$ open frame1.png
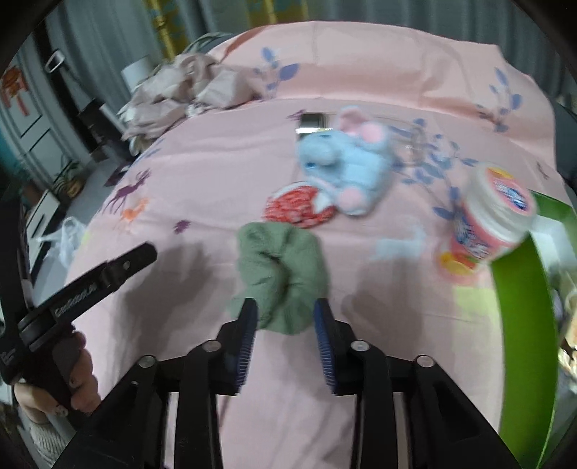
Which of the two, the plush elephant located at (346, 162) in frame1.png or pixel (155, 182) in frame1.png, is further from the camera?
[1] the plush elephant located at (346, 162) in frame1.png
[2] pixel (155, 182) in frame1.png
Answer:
2
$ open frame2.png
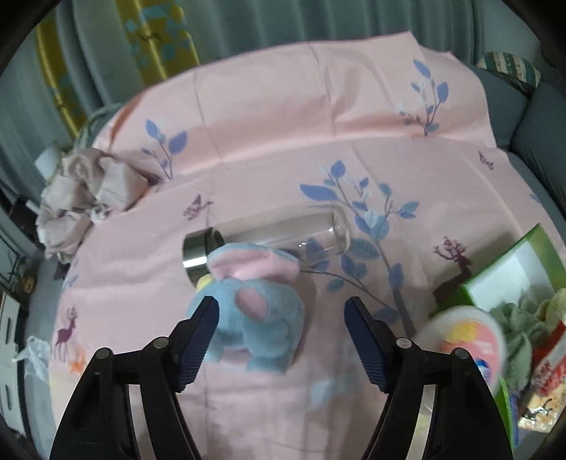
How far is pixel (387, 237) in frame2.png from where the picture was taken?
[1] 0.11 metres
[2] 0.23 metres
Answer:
2
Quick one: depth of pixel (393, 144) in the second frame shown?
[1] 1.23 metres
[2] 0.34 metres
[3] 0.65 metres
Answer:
2
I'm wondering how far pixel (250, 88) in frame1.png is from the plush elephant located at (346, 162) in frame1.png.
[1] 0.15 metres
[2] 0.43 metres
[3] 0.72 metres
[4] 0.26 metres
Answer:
2
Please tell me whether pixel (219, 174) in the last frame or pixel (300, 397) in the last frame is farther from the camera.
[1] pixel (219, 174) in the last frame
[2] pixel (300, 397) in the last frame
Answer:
1
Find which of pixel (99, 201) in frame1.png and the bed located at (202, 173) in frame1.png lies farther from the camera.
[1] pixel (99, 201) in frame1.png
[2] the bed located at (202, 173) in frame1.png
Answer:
1
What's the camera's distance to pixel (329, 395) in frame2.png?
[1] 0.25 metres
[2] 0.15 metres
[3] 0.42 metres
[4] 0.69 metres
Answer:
2
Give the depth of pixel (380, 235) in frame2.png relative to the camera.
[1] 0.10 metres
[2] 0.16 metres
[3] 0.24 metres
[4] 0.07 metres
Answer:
3
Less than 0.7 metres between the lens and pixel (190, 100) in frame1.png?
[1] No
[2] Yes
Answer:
2
